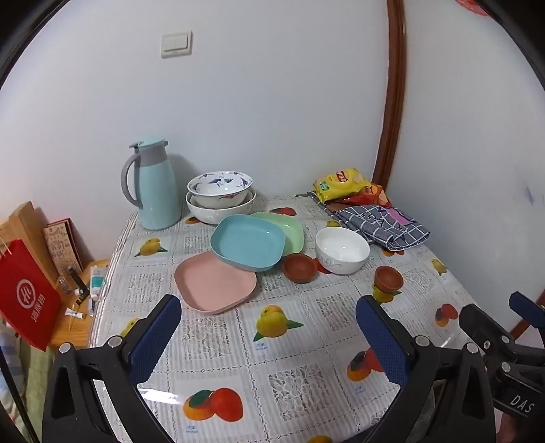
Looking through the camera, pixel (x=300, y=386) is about 0.241m away.
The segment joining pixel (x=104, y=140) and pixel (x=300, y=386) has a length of 0.775m.
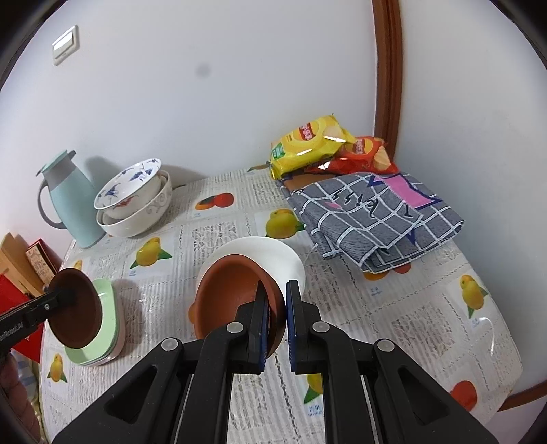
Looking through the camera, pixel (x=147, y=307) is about 0.260m away.
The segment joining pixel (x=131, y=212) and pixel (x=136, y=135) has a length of 0.209m.
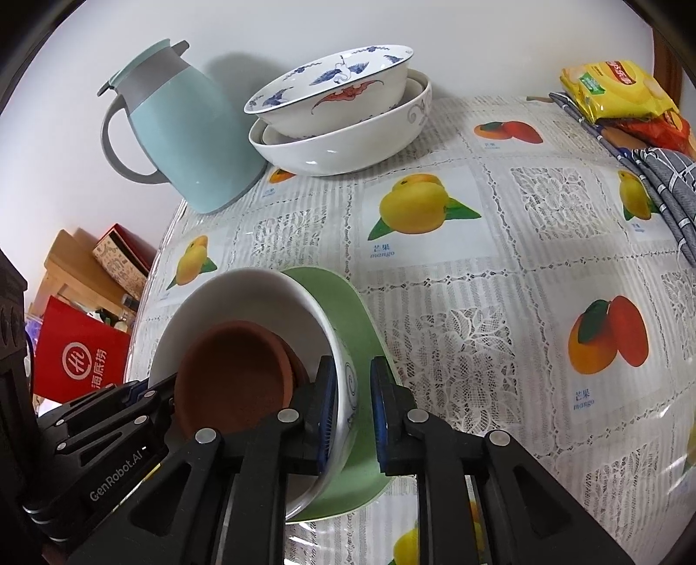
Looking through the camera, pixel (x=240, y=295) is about 0.136m away.
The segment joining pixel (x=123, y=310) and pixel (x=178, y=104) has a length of 0.508m.
